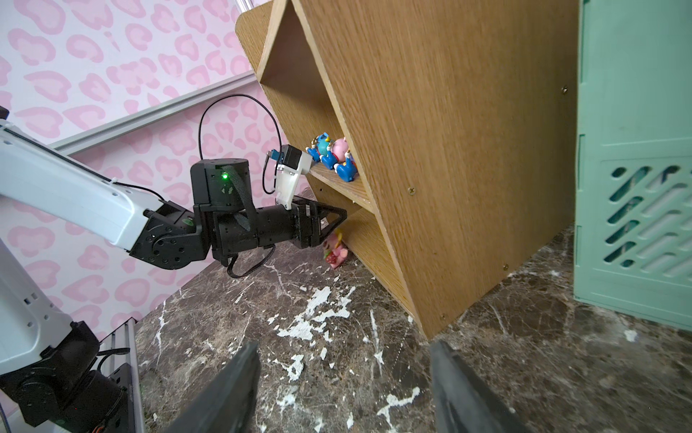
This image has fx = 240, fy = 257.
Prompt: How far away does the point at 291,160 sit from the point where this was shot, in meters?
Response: around 0.380m

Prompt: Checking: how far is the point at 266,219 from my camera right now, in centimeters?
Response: around 36.1cm

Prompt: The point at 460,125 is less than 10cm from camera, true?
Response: no

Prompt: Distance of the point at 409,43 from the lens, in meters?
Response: around 0.171m

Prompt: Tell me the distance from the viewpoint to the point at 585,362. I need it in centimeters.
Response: around 20.5cm

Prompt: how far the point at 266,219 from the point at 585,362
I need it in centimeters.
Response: around 37.4cm

